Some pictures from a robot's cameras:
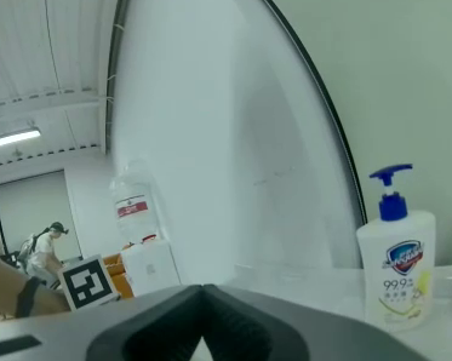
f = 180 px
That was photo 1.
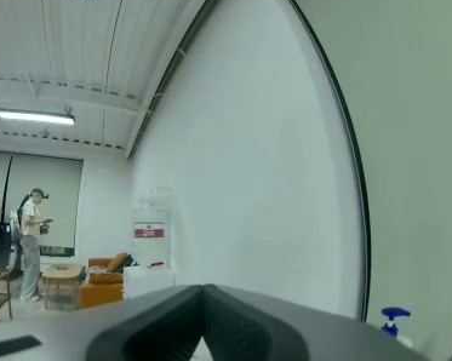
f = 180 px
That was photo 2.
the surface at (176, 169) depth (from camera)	131cm.
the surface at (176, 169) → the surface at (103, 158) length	341cm.
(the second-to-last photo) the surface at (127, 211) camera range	103cm.
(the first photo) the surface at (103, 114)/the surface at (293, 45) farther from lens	The surface at (103, 114).
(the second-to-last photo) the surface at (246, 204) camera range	47cm.
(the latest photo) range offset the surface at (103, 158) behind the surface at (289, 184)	313cm.
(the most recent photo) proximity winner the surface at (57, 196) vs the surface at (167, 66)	The surface at (167, 66).
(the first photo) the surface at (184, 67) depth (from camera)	60cm.
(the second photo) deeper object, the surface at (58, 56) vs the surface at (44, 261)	The surface at (44, 261).
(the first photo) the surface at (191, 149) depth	65cm.
